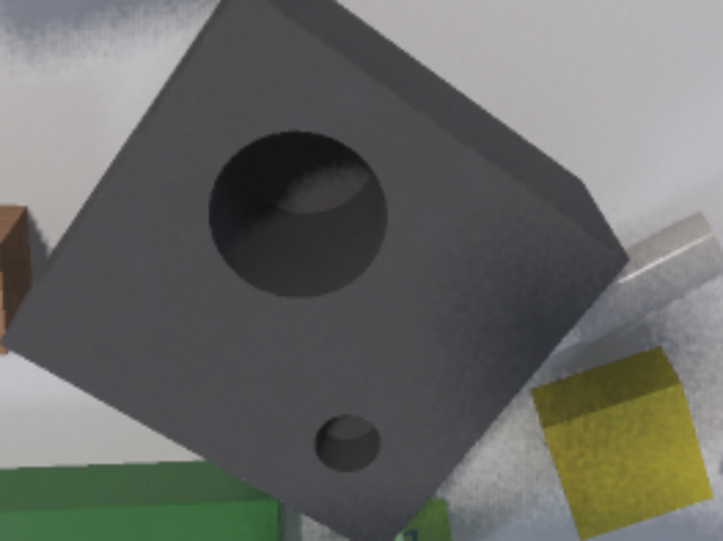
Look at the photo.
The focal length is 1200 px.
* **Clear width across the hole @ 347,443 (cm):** 1.4cm
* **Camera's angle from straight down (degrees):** 22 deg
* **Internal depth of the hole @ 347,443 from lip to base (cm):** 1.4cm
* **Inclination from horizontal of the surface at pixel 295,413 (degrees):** 0 deg
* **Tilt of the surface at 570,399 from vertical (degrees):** 0 deg
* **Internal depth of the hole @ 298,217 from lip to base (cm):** 5.0cm
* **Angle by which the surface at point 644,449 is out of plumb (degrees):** 90 deg
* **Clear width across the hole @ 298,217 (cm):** 3.4cm
